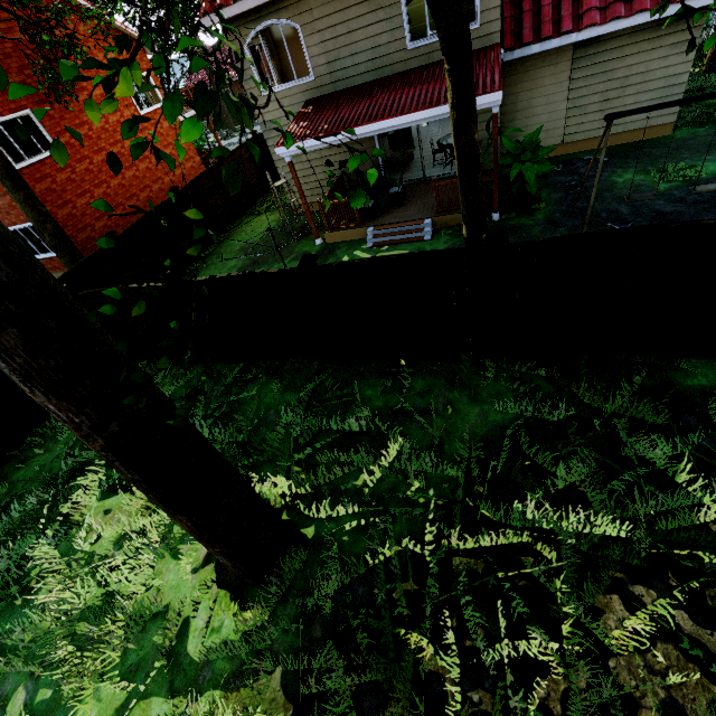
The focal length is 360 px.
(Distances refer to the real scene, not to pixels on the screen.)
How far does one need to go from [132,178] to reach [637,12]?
1943 centimetres

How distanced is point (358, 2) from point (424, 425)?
38.3 ft

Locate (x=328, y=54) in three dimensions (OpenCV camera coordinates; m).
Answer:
(-0.90, -9.25, 10.90)

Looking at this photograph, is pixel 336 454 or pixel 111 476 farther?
pixel 111 476

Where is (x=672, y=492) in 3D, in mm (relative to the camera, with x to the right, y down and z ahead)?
(3972, 1700, 4516)

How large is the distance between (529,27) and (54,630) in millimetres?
16766

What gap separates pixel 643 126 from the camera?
1120 centimetres

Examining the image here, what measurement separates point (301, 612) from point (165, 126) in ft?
74.4

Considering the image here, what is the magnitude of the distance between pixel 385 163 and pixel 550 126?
5.50m

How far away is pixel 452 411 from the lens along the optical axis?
20.4ft

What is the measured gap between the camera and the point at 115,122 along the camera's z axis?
16141mm

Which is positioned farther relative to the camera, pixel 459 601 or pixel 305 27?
pixel 305 27

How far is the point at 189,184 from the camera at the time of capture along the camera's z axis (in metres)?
13.6

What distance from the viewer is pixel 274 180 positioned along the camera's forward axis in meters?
18.8

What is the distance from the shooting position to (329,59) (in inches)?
432

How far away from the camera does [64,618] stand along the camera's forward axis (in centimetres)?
539

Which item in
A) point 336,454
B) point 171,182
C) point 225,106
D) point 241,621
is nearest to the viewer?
point 241,621

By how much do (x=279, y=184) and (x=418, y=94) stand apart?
5.17 meters

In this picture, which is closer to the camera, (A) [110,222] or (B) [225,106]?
(A) [110,222]

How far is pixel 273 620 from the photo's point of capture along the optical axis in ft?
15.3

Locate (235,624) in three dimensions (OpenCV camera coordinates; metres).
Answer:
(-1.60, 3.49, 4.68)

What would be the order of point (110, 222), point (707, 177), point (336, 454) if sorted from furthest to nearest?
point (110, 222)
point (707, 177)
point (336, 454)

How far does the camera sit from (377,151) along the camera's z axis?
1949 millimetres
